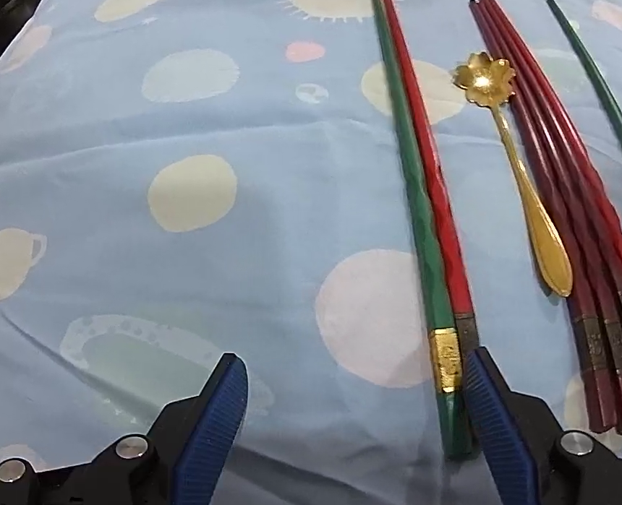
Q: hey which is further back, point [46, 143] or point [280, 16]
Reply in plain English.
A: The more distant is point [280, 16].
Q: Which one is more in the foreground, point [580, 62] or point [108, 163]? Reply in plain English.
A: Closer: point [108, 163]
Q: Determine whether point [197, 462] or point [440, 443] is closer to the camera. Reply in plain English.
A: The nearer one is point [197, 462].
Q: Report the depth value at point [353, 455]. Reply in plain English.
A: I'd say 4.6 inches.
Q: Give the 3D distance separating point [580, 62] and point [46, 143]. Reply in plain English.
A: About 11.2 inches.
